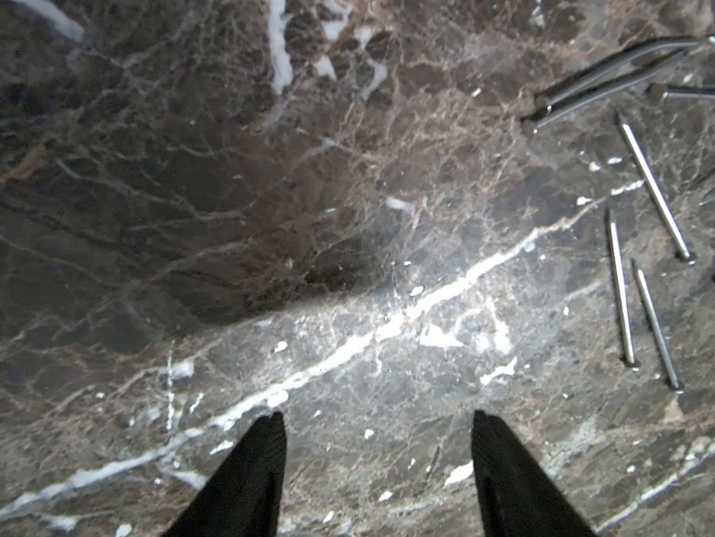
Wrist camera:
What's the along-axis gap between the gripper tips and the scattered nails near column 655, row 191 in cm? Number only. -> 7.5
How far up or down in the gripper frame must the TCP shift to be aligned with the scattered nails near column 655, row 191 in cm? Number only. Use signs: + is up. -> 3.7
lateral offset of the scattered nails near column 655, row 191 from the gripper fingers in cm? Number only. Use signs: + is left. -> -11.5
